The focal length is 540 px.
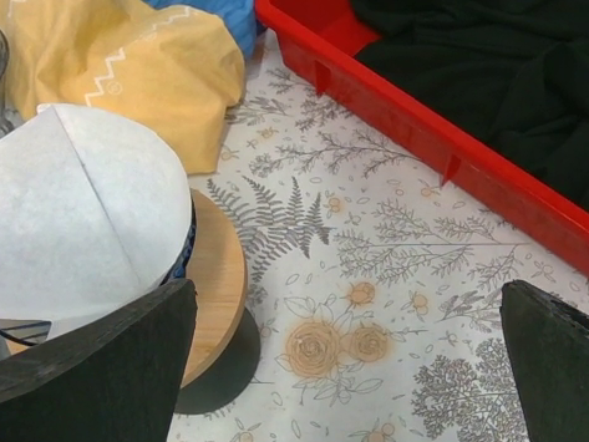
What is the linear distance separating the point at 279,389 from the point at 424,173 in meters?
0.215

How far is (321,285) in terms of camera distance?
0.419m

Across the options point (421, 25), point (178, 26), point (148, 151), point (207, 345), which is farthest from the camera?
point (421, 25)

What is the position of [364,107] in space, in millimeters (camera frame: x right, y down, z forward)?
(61, -98, 463)

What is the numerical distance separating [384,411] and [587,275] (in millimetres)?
189

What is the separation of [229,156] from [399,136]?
0.149 m

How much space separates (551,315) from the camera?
4.25 inches

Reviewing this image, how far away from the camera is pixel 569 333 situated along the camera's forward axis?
3.86 inches

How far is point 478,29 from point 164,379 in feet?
1.462

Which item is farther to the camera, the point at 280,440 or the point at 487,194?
the point at 487,194

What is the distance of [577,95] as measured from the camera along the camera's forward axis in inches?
15.23

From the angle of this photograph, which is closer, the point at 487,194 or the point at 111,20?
the point at 487,194

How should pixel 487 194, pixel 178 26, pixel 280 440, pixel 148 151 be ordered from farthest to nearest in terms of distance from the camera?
1. pixel 178 26
2. pixel 487 194
3. pixel 280 440
4. pixel 148 151

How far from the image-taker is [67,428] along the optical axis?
0.087m

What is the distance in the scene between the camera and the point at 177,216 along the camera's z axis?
0.211 metres

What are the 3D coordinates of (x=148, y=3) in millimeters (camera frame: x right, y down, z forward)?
(-139, -211, 539)

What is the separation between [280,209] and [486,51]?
0.752 feet

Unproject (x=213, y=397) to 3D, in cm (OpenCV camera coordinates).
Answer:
(-5.3, 11.9, 36.9)

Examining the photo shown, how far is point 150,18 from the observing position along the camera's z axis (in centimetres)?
48.3

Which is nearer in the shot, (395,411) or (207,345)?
(207,345)

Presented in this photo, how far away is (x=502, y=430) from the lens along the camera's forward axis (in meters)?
0.357

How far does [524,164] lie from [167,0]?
35.9 centimetres

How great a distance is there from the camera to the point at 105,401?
99 mm
